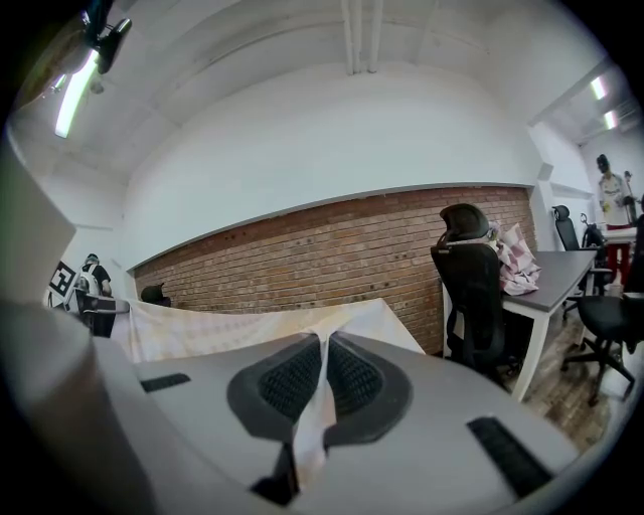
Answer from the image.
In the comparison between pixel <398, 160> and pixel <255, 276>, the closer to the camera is pixel <398, 160>.
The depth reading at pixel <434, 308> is 1.004 metres.
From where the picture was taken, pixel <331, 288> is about 1.095 metres away.
